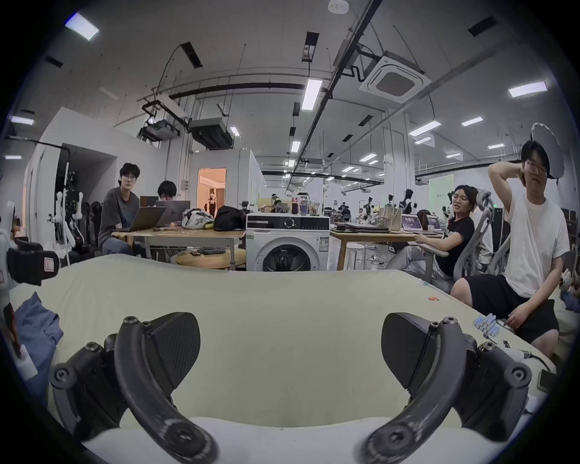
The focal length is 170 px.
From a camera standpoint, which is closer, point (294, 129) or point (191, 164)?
point (191, 164)

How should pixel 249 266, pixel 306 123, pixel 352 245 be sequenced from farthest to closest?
pixel 306 123
pixel 352 245
pixel 249 266

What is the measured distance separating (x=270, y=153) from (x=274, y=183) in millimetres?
1584

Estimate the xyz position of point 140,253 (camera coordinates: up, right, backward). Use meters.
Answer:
(-0.179, -1.230, -1.064)

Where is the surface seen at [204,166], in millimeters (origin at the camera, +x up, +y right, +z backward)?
(2350, -3065, -5422)

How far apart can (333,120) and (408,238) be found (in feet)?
24.149

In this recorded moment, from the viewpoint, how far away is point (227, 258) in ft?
4.916

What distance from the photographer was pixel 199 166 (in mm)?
5376

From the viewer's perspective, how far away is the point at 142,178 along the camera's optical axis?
12.410 feet

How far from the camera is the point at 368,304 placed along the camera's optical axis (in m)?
0.526

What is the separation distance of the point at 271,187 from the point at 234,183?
257.2 cm

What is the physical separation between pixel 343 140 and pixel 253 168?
195.98 inches

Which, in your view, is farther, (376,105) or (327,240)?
(376,105)

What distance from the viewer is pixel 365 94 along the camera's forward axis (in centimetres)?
422.6

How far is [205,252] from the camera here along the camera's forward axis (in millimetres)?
1615

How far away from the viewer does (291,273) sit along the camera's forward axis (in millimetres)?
864

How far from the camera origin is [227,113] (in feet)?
18.426

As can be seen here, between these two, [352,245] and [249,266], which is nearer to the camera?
[249,266]

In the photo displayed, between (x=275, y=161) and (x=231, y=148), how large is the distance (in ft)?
9.149

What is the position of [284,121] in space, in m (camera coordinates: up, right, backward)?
(4.929, -0.229, -6.628)

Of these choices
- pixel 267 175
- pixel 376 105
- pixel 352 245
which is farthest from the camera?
pixel 267 175

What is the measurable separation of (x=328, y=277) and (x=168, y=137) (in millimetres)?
6482

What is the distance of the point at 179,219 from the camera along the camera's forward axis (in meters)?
1.238
